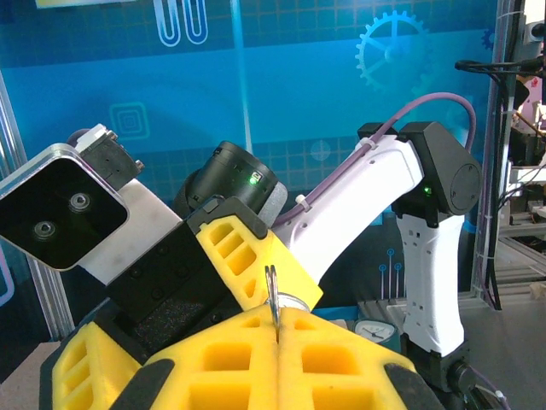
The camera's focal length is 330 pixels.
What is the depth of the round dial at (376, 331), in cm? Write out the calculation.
Physical size ≈ 7.2 cm
Endpoints: (354, 328), (392, 334)
Size in the image = √((392 - 354)² + (334 - 328)²) = 38 px
Distance = focal length × physical size / size in the image = 330 × 7.2 / 38 = 62.5 cm
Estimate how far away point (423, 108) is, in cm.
69.4
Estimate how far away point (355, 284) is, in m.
0.796
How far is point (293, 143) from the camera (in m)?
0.709
